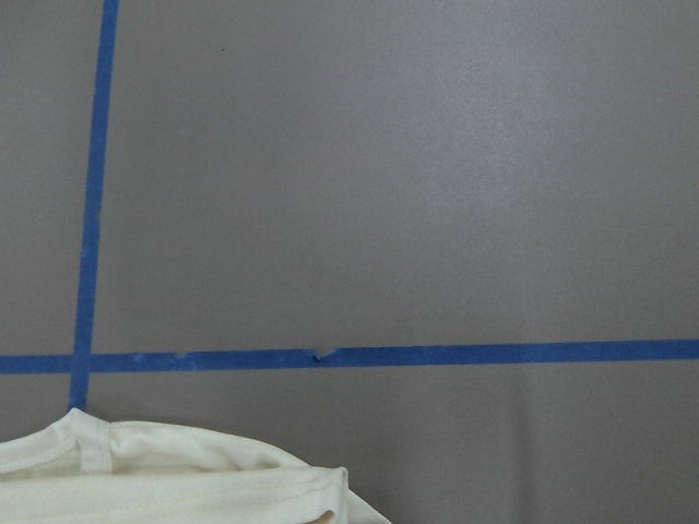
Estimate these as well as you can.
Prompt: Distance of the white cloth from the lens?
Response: About 25.9 centimetres

